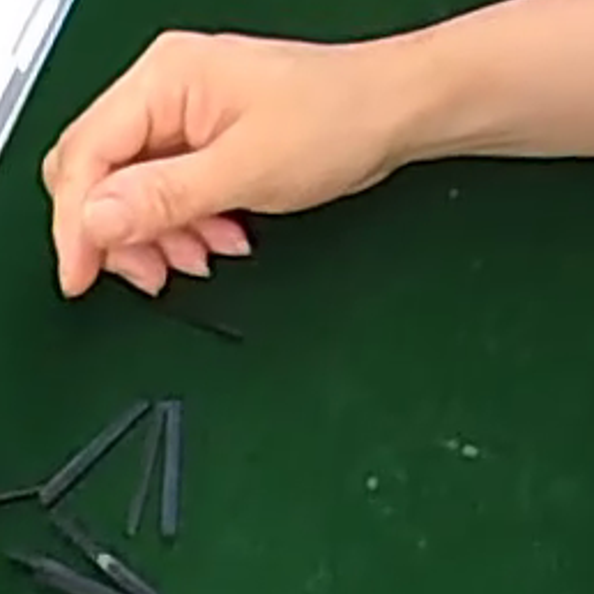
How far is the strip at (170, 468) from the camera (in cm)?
39.9
